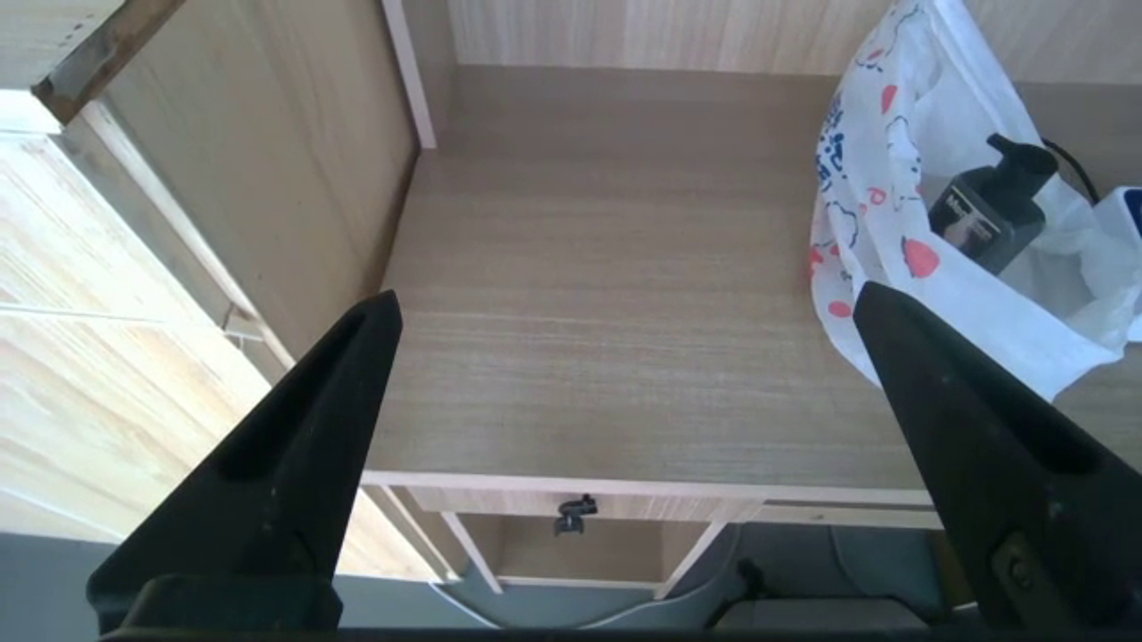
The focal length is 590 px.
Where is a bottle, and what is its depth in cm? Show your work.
Pixel: (985, 214)
Edges: (965, 173), (1040, 227)
Apparent size = sqrt((1040 - 965)^2 + (227 - 173)^2) = 92 px
Actual size ≈ 6.1 cm
Distance = focal length * actual size / apparent size = 590 * 6.1 / 92 = 39.1 cm
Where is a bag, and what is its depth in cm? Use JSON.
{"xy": [885, 132], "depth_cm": 41.5}
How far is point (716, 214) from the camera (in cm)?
53.1
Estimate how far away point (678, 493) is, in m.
0.404
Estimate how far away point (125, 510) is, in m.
0.720
